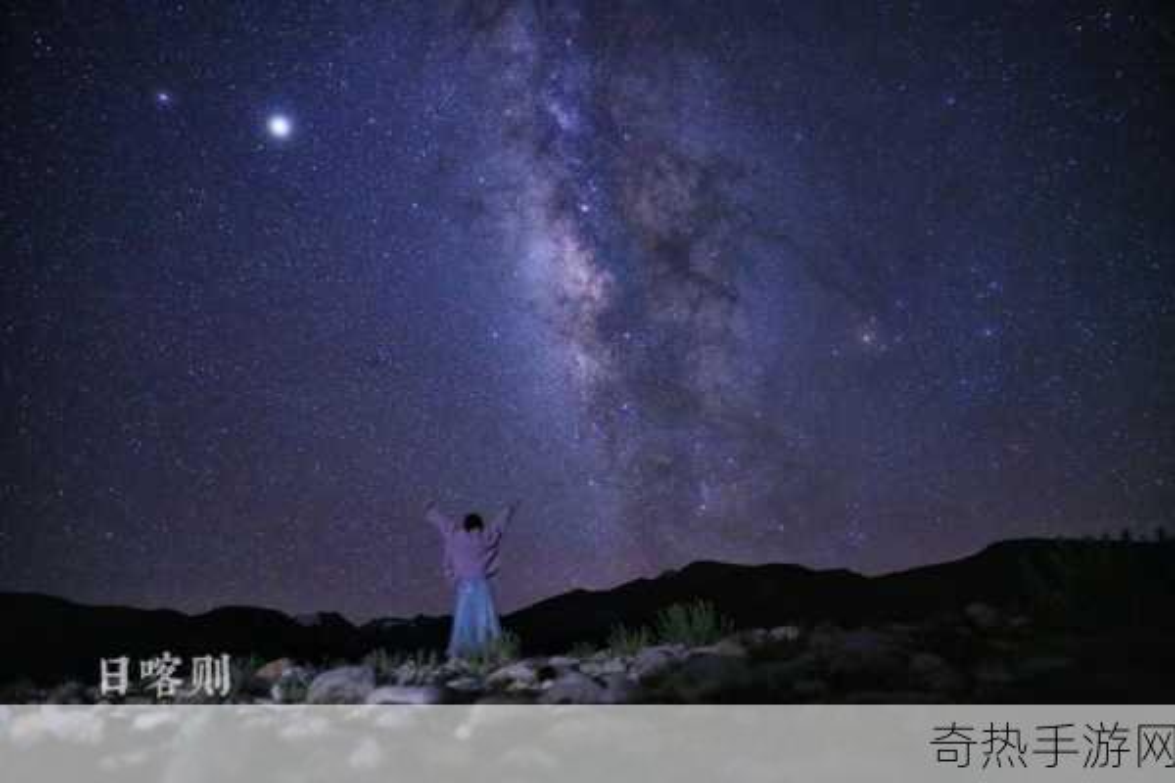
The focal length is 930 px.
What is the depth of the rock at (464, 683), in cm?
871.9
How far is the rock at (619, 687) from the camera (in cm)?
689.8
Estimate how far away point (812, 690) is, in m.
6.352
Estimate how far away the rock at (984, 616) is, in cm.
841.0
